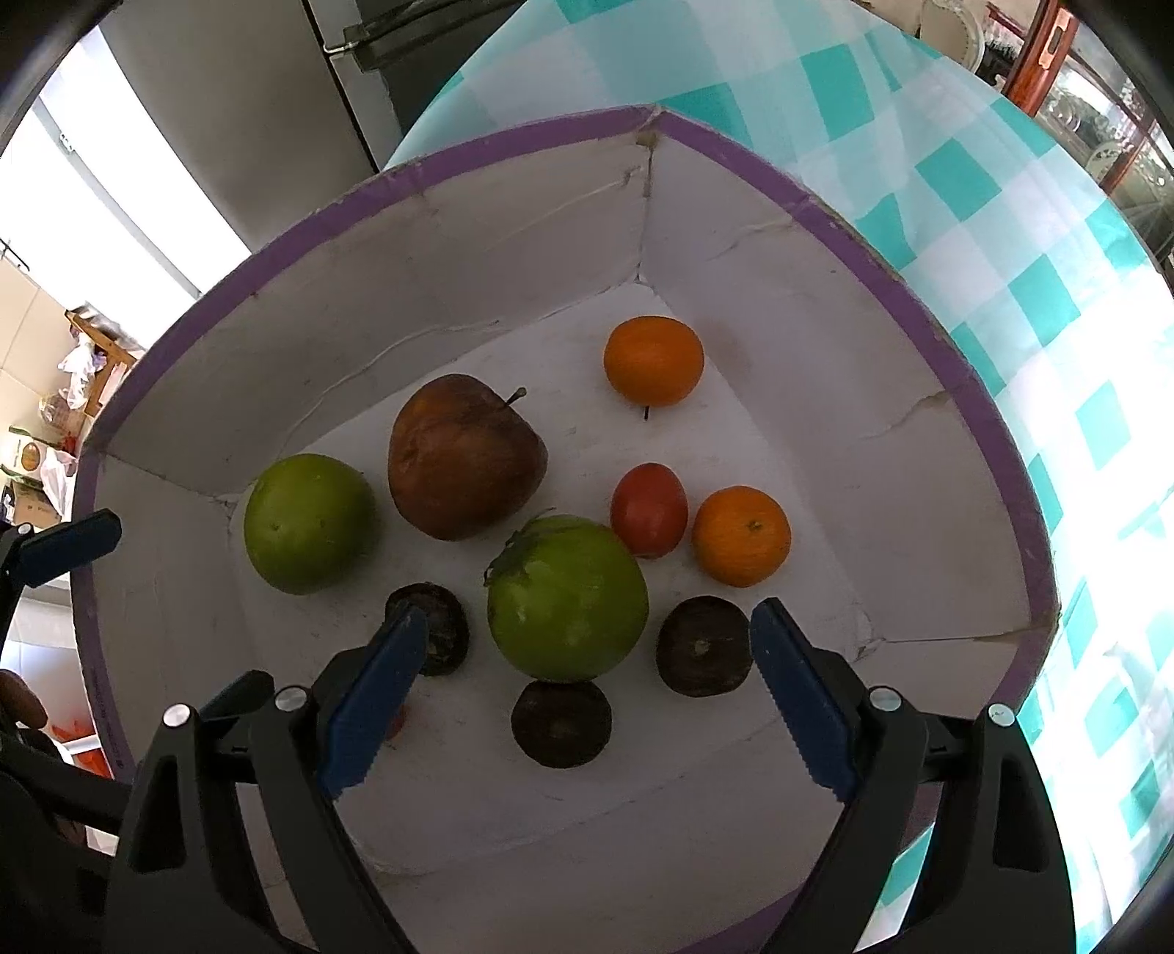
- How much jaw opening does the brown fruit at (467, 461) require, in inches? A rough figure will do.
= 2
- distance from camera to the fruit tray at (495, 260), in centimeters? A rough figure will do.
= 18
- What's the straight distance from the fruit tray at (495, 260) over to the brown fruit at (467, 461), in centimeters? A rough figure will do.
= 10
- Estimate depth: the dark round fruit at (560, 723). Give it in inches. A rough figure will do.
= 6
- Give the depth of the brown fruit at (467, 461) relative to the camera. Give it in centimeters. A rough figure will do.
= 15
